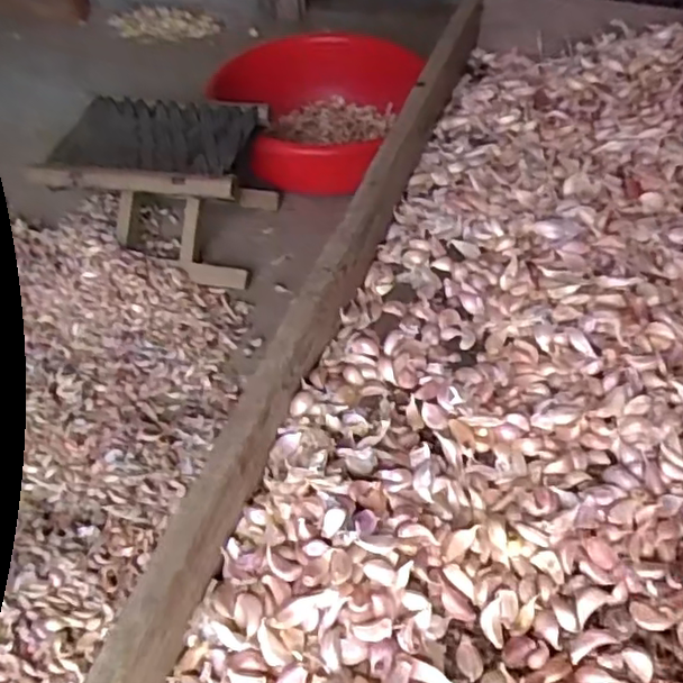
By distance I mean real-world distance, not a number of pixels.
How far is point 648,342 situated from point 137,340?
67.6cm

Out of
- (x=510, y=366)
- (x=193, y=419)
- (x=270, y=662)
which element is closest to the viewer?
(x=270, y=662)

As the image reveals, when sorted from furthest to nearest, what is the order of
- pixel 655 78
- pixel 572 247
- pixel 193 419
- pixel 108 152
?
pixel 108 152 > pixel 193 419 > pixel 655 78 > pixel 572 247

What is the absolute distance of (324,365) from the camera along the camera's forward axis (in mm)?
494

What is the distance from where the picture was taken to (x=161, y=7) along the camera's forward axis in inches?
66.39

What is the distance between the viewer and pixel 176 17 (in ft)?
5.553

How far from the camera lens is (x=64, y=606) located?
67.8 centimetres

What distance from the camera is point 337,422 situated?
1.470 feet

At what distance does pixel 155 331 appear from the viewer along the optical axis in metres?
0.971

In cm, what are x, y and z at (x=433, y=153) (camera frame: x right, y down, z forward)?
(8.5, -17.5, 66.7)

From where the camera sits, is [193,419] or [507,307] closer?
[507,307]

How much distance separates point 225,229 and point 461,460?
760mm

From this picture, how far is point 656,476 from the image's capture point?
439 mm

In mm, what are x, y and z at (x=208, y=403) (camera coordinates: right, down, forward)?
(-166, 78, 890)

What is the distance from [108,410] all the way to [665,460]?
2.113 ft

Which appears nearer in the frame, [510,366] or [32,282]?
[510,366]

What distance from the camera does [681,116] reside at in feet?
2.026

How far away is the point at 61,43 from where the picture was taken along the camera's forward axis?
1.623 meters

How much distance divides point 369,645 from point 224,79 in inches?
46.32

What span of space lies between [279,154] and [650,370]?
0.733 metres

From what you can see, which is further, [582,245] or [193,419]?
[193,419]

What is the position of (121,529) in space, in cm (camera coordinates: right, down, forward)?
(-22.7, 19.5, 74.1)

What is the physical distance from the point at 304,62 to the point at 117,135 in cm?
45.3
